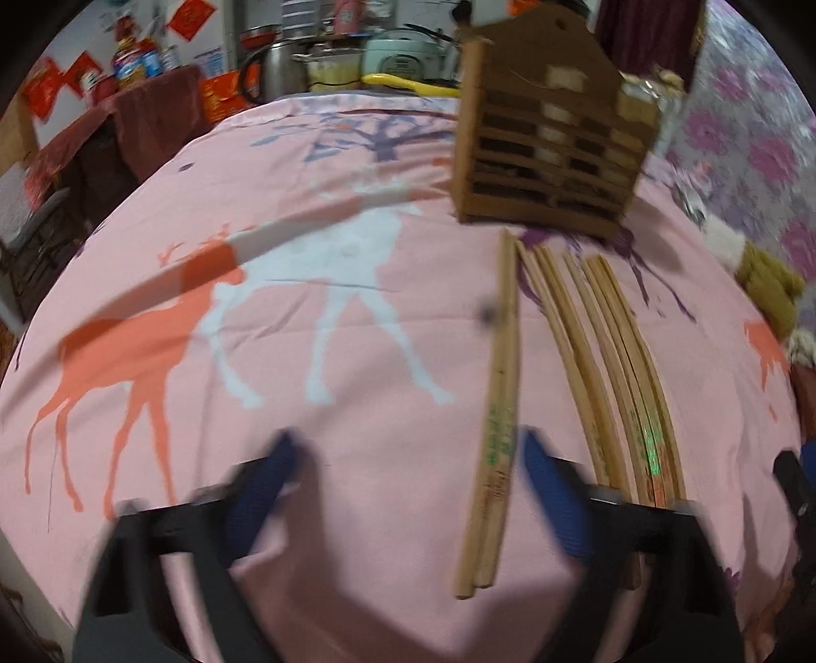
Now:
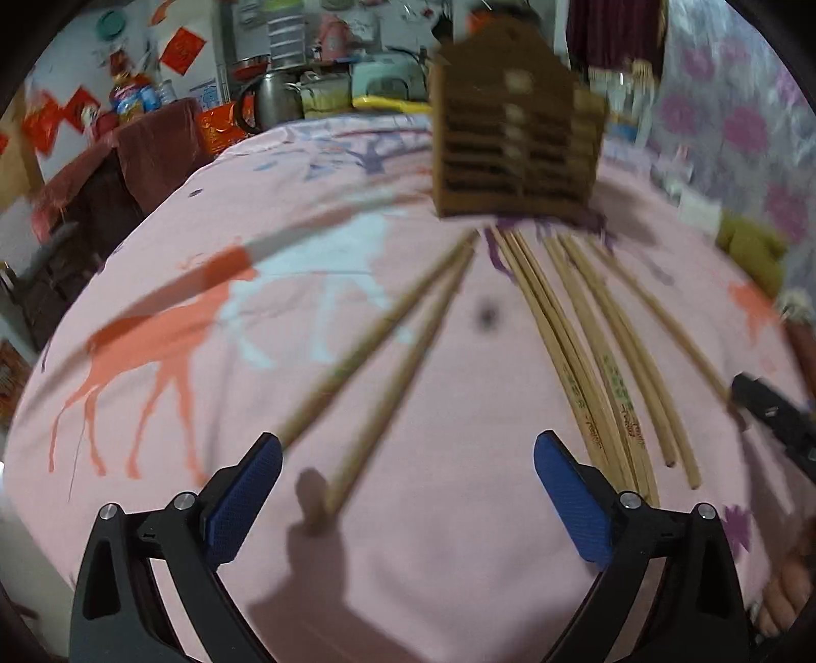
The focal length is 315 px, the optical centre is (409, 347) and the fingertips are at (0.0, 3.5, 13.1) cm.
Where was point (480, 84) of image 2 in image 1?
[521, 75]
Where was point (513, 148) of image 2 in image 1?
[549, 151]
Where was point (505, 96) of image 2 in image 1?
[545, 91]
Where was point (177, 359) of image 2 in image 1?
[151, 381]
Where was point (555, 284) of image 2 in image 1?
[582, 314]
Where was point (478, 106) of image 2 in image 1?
[515, 99]
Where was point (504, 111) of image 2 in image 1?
[542, 108]
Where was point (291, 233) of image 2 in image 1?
[288, 226]
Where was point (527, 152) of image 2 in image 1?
[564, 157]
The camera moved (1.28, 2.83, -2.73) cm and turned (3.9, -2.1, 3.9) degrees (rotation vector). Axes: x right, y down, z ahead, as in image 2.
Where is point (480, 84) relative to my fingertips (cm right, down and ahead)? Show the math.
Same point in image 1: (521, 75)
Lens distortion: too large to triangulate
Depth ~ 16.4 cm
Right of the camera ~ 5.1 cm
Down from the camera ~ -19.1 cm
Offset = (right, down, depth) - fingertips = (5.1, -19.1, 16.4) - (0.0, 3.5, 13.1) = (5.1, -22.6, 3.3) cm
If I closed now, would that point be between the fingertips? no
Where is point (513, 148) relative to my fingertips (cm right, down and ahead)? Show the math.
Same point in image 1: (549, 151)
Lens distortion: too large to triangulate
Depth ~ 20.3 cm
Right of the camera ~ 8.3 cm
Down from the camera ~ -15.8 cm
Offset = (right, down, depth) - fingertips = (8.3, -15.8, 20.3) - (0.0, 3.5, 13.1) = (8.3, -19.3, 7.2) cm
If I closed now, would that point be between the fingertips? no
